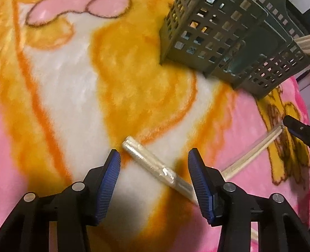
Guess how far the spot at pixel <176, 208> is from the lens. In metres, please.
It's 0.120 metres away.
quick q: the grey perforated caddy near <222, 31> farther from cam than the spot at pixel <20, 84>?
Yep.
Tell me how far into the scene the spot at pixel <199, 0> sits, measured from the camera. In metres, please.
Maybe 0.107 metres.
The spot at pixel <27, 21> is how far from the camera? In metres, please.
0.125 metres from the camera.
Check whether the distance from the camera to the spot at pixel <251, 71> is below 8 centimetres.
Nope.
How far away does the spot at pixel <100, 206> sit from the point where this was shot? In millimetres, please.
68 millimetres, roughly.
